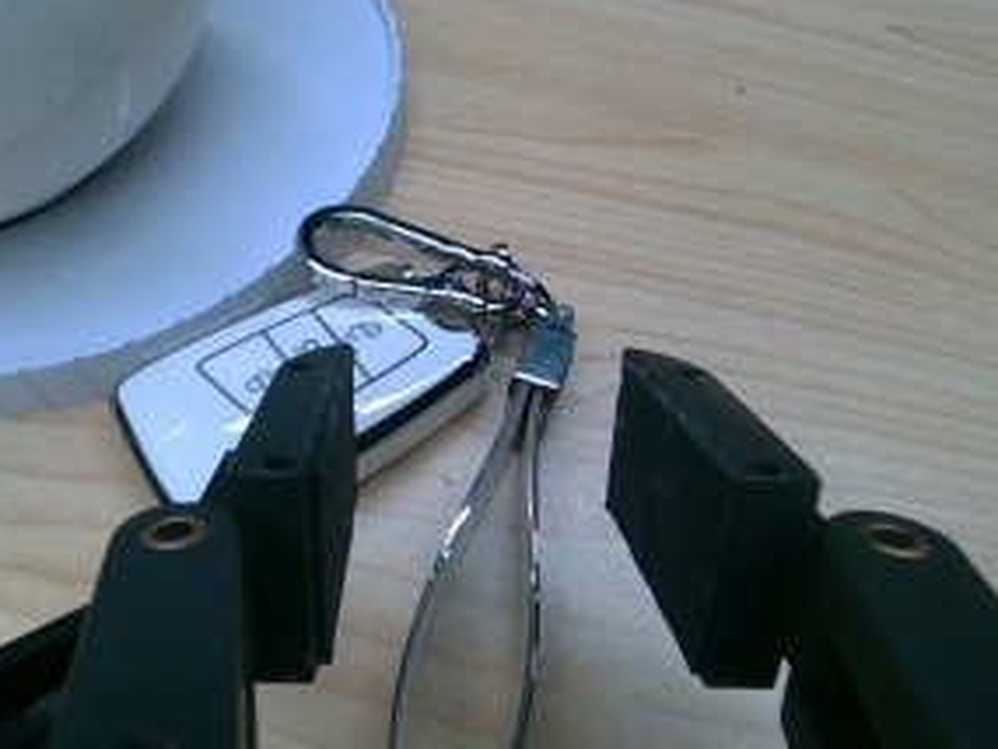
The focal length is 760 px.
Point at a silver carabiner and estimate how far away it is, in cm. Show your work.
Pixel: (502, 299)
Edges: (297, 235), (550, 304)
Span in pixels = sqrt((550 - 297)^2 + (304 - 235)^2) = 262 px
Physical span ≈ 5.3 cm
Distance = focal length * physical span / span in pixels = 760 * 5.3 / 262 = 15.4 cm
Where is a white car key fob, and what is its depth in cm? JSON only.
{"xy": [190, 397], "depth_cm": 13.6}
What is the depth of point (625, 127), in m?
0.19
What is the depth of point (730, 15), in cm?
21.2
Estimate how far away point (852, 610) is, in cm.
6.3
